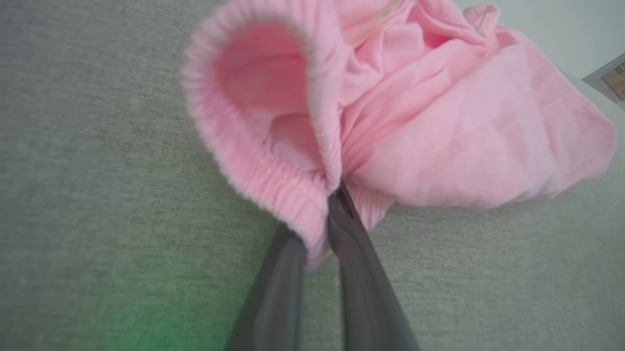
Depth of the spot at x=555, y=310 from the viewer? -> 12.2 centimetres
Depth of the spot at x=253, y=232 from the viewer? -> 8.8 centimetres
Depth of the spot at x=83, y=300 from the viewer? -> 6.6 centimetres
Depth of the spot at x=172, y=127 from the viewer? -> 9.2 centimetres
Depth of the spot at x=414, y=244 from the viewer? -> 10.8 centimetres
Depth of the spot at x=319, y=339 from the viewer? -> 8.2 centimetres
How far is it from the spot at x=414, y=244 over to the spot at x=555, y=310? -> 10.0 centimetres
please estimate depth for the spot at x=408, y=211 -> 11.3 centimetres
